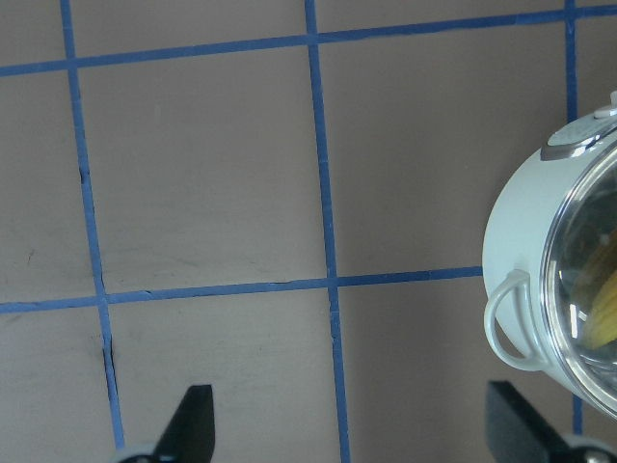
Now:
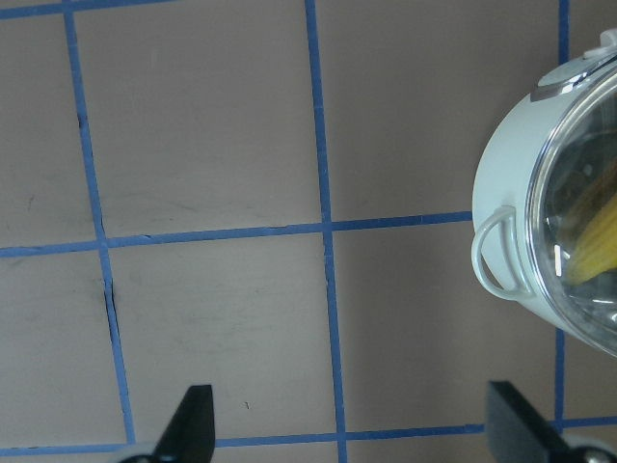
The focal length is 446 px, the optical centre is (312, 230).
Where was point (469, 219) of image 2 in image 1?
[478, 274]
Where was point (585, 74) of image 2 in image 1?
[598, 137]
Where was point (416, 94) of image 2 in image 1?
[423, 147]
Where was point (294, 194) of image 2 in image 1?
[298, 249]
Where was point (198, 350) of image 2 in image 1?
hidden
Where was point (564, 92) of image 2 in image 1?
[576, 154]
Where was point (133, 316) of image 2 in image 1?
[132, 374]
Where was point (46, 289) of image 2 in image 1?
[44, 346]
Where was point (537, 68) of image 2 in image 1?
[545, 122]
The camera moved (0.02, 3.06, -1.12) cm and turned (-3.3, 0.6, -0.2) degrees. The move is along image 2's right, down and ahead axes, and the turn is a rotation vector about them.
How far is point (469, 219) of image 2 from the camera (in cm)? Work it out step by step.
Same point in image 1: (478, 274)
Lens distortion: small
Without the rotation = (478, 274) rotated by (3.3, -0.6, 0.2) degrees = (472, 249)
Shift in y = 249 - 219 = 30 px
Pixels from centre = 249 - 230 = 19 px
Depth = (focal length * move down - pixels from centre * move ahead) / shift = (446 * 3.06 - 19 * (-1.12)) / 30 = (1364.76 - (-21.28)) / 30 = 1386.04 / 30 = 46.2 cm
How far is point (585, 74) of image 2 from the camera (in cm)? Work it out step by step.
Same point in image 1: (598, 137)
Lens distortion: small
Without the rotation = (598, 137) rotated by (3.3, -0.6, 0.2) degrees = (596, 112)
Shift in y = 112 - 74 = 38 px
Pixels from centre = 112 - 230 = -118 px
Depth = (focal length * move down - pixels from centre * move ahead) / shift = (446 * 3.06 - (-118) * (-1.12)) / 38 = (1364.76 - 132.16) / 38 = 1232.6 / 38 = 32.4 cm
